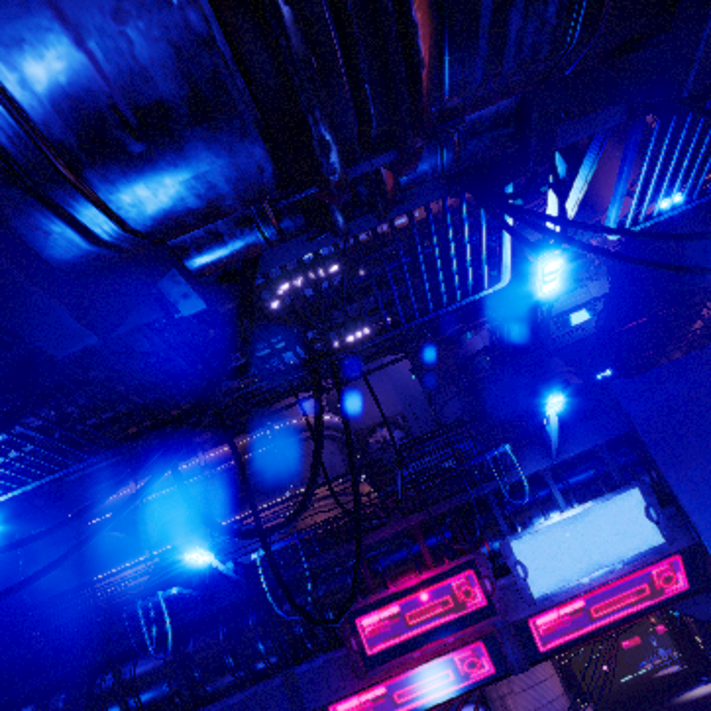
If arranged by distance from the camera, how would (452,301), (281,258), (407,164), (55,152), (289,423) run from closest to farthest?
1. (55,152)
2. (407,164)
3. (281,258)
4. (452,301)
5. (289,423)

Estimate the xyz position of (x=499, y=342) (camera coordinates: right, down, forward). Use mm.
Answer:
(7511, -618, 31909)

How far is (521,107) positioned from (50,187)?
229 cm

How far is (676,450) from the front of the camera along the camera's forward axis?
14454mm

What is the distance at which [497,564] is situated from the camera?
589 inches

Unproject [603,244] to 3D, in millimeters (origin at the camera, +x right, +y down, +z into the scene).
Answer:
(12743, -5621, 31430)

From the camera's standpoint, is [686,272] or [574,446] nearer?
[686,272]

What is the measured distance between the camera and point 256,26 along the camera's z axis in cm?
134

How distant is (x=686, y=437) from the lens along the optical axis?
14.5m

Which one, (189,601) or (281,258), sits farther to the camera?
(189,601)

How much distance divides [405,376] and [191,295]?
50262mm

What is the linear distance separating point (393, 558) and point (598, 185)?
161 feet

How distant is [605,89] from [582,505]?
13441 mm

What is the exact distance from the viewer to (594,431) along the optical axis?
15167 mm

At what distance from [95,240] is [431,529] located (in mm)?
15011

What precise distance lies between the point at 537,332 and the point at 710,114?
29.5 m

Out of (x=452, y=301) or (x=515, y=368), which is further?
(x=515, y=368)

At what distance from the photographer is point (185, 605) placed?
1503 centimetres

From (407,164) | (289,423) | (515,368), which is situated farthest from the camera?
(289,423)

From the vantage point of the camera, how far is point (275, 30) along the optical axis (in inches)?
52.2

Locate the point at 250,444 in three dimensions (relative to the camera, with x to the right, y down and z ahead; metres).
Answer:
(-6.79, 5.97, 41.89)

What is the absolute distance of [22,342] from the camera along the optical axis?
3340 mm

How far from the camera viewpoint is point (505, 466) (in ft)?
48.5
